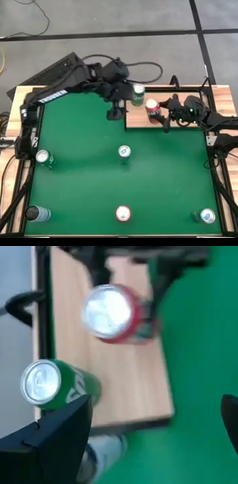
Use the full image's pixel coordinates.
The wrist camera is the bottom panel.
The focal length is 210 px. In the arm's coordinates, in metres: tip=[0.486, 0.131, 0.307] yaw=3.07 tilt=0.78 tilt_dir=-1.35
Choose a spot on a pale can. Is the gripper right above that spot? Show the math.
Pale can: pixel (102, 451)
Going straight down, the gripper lands at: (189, 439)
Gap right in the image ≈ -0.098 m
Gap up in the image ≈ -0.021 m
Image right, in the arm's axes = (cos(yaw), sin(yaw)) = (cos(3.07), sin(3.07)) = (-0.997, 0.072)
Image up, in the arm's axes = (-sin(yaw), cos(yaw)) = (-0.072, -0.997)
Move = gap right · image right + gap up · image up = -0.098 · (-0.997, 0.072) + (-0.021) · (-0.072, -0.997) = (0.099, 0.014) m
Goal = tip + move = (0.486, 0.131) + (0.099, 0.014) = (0.585, 0.145) m
Distance to move = √(0.099² + 0.014²) = 0.100 m
Lined up (within 0.02 m)? 0.100 ≥ 0.02, so no
